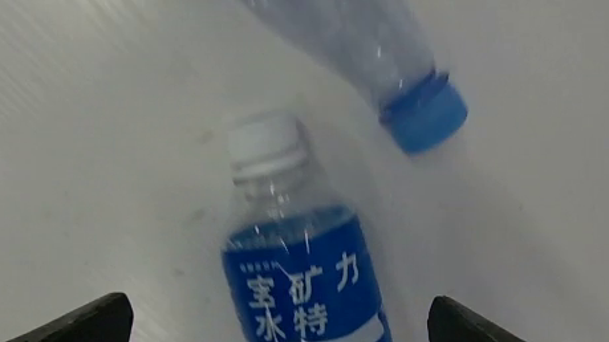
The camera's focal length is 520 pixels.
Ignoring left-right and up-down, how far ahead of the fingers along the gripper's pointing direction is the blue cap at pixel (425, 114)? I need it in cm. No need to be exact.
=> 9 cm forward.
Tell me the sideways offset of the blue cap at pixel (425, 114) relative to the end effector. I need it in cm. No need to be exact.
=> Around 6 cm to the right.
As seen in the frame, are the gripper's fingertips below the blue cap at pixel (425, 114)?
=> Yes.
